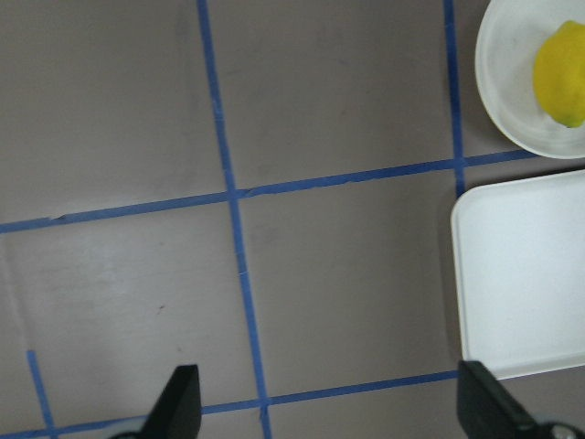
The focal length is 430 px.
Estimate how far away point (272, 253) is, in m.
0.456
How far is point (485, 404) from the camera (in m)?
0.120
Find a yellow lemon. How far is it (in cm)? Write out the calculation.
Location: (559, 74)
Edge pixels: (558, 28), (558, 123)
Size in the image = 123 − 28 = 95 px
Physical size ≈ 8.8 cm
Distance = focal length × physical size / size in the image = 430 × 8.8 / 95 = 39.8 cm
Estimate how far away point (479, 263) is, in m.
0.462
